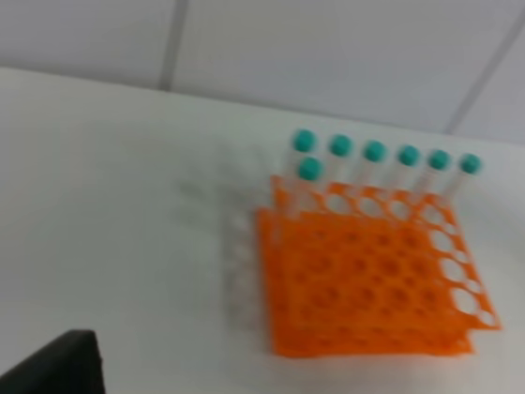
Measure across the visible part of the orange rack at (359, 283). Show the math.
Actual span ≈ 16.4 cm
Edges: (377, 188), (379, 352)
Span in the image = √((379 - 377)² + (352 - 188)²) = 164 px
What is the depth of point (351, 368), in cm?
50.2
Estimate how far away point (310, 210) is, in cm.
54.1
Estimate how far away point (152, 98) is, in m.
0.639
